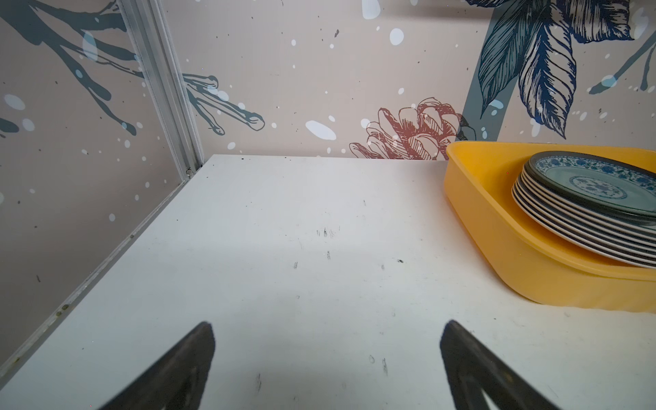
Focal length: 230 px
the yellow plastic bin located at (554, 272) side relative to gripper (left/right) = Right.
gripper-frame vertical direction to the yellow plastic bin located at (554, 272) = Down.
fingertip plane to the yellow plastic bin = 8.3 cm.
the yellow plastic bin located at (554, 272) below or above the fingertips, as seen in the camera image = Above.
